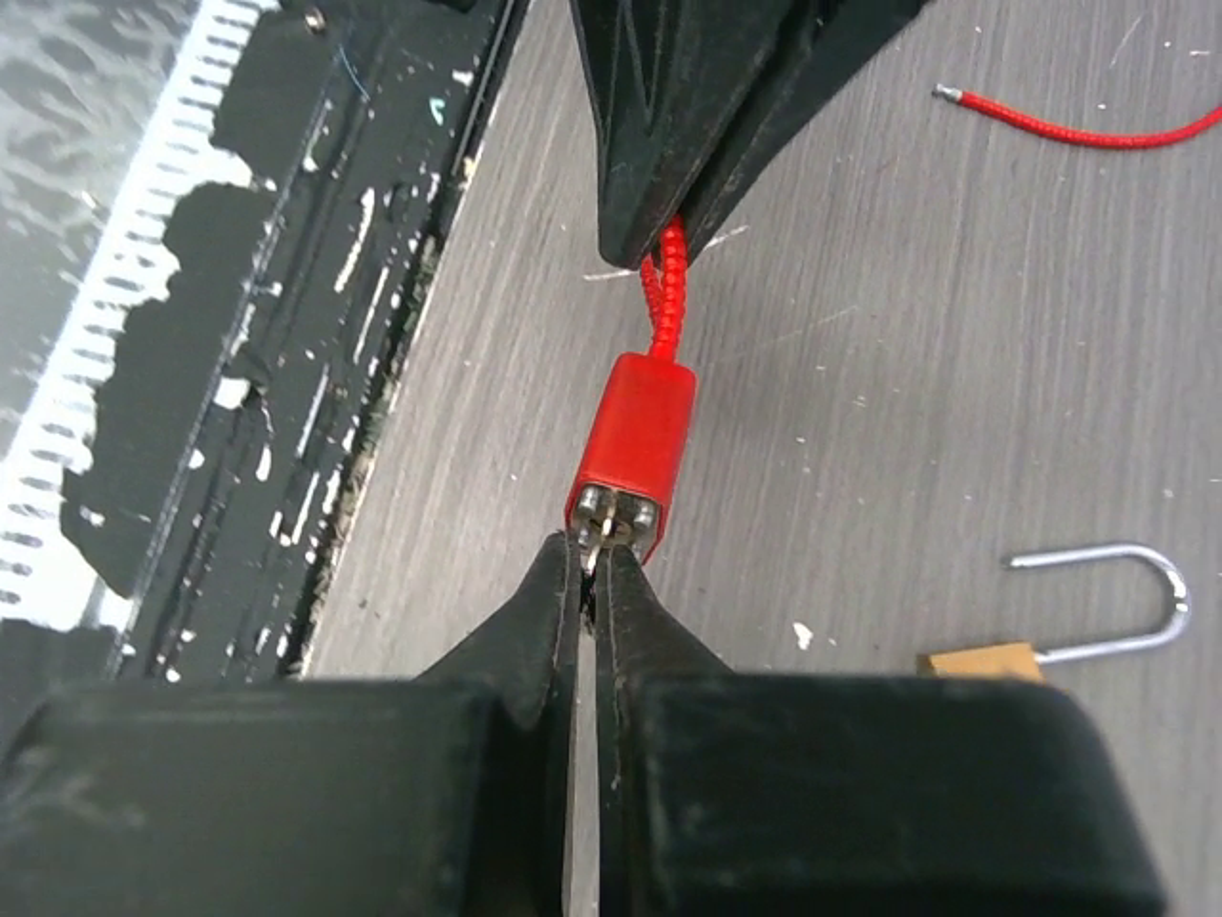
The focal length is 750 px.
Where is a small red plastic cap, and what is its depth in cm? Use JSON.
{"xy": [638, 438], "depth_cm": 13.7}
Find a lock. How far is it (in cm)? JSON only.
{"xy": [1007, 660], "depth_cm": 30.2}
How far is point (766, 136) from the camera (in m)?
0.141
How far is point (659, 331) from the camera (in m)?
0.157
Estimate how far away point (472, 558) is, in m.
0.304
